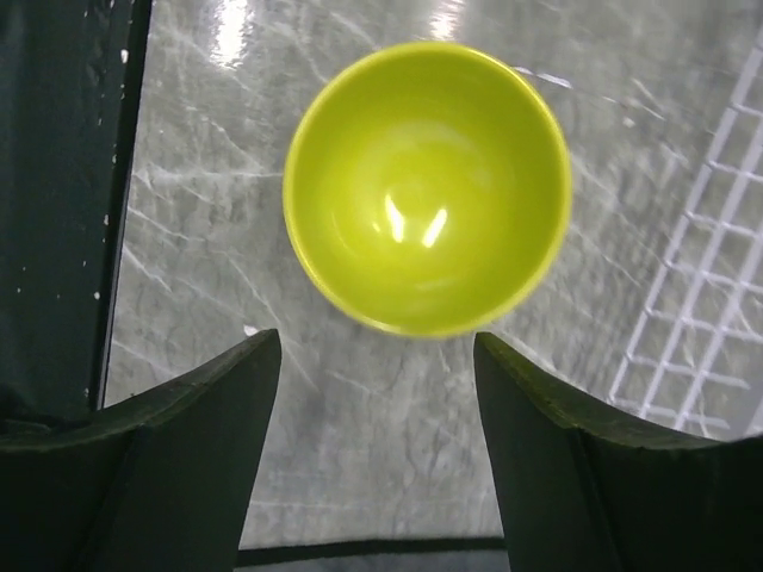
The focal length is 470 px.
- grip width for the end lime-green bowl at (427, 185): 11.2 centimetres.
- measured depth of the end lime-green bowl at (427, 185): 22.5 centimetres.
